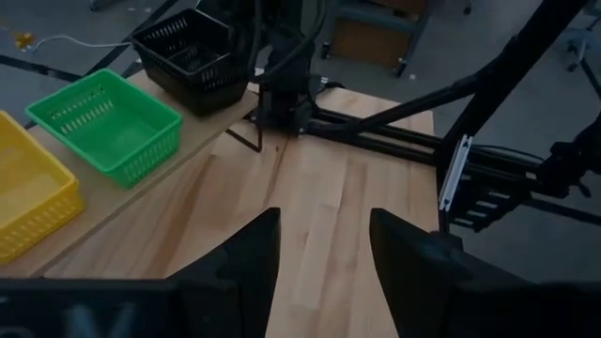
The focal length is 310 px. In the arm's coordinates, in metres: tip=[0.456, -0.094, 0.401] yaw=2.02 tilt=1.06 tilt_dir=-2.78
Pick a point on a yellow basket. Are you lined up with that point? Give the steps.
Yellow basket: at (32, 189)
Spot straight below the gripper: below the image
Error right in the image: about -0.309 m
Error up in the image: about 0.168 m
Image right, in the arm's axes = (cos(yaw), sin(yaw)) = (cos(2.02), sin(2.02)) = (-0.434, 0.901)
Image up, in the arm's axes = (-sin(yaw), cos(yaw)) = (-0.901, -0.434)
Move = error right * image right + error up * image up = -0.309 * (-0.434, 0.901) + 0.168 * (-0.901, -0.434) = (-0.017, -0.351) m
Goal = tip + move = (0.456, -0.094) + (-0.017, -0.351) = (0.439, -0.445) m
Length of the move = sqrt((-0.017)^2 + (-0.351)^2) = 0.351 m
Lined up (within 0.02 m)? 0.351 >= 0.02, so no
